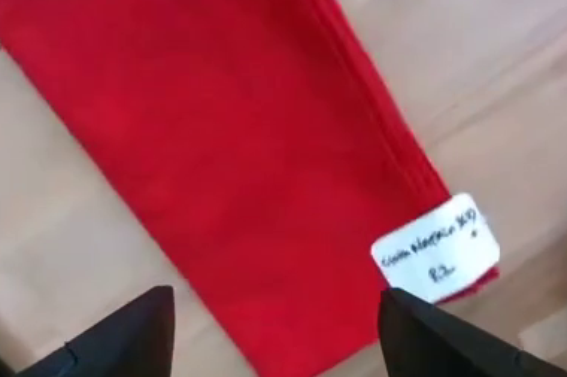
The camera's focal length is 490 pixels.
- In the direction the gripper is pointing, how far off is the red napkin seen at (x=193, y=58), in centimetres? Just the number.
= 10.5
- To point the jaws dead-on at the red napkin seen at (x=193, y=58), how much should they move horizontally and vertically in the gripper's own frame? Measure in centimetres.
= 2.9 to the left, 5.4 up
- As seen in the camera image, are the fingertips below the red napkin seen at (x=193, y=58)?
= yes
